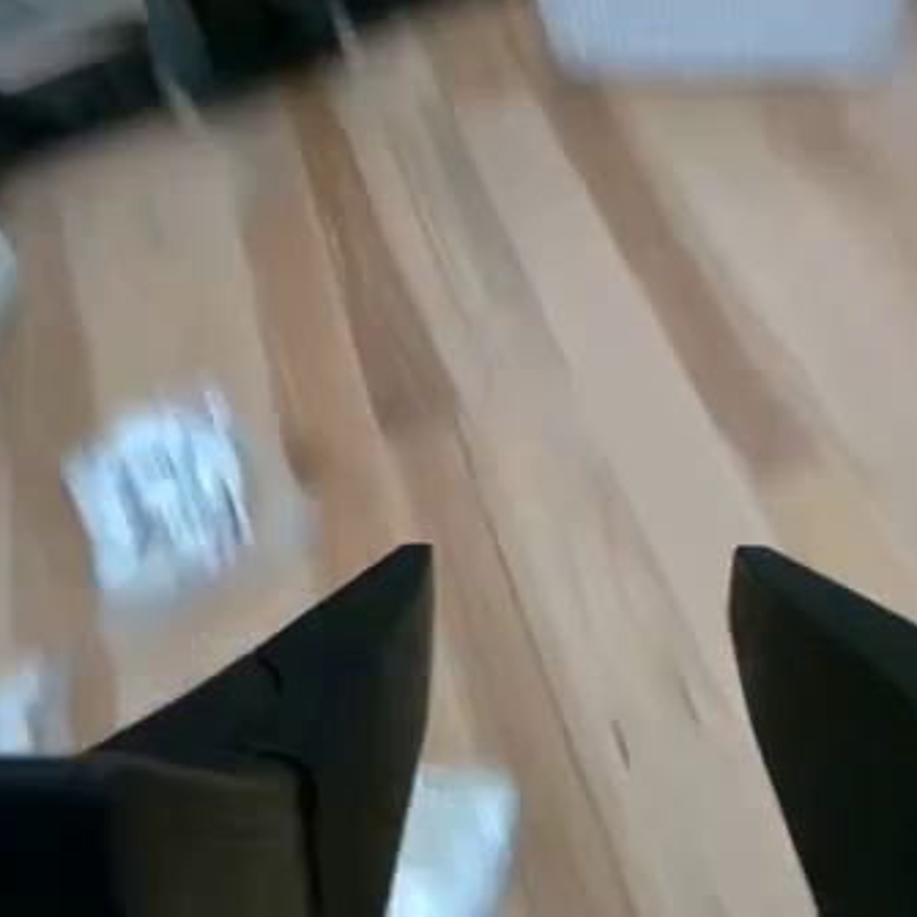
Query: How far does the camera sit from the packets at pixel column 160, row 488? In centimeters, please.
Result: about 36.6 cm
Query: Work out how far left or right the packets at pixel column 160, row 488 is from the claw. In centimeters, please.
Result: left: 15.2 cm
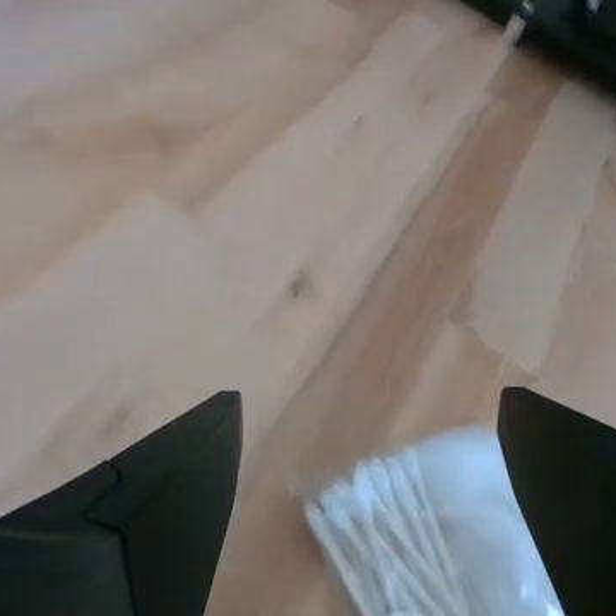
Query: How far does the camera sit from the packet at pixel column 435, row 524? In centimeters, please.
Result: about 16.3 cm
Query: Work out how far left or right the packet at pixel column 435, row 524 is from the claw. In centimeters, please.
Result: right: 2.2 cm
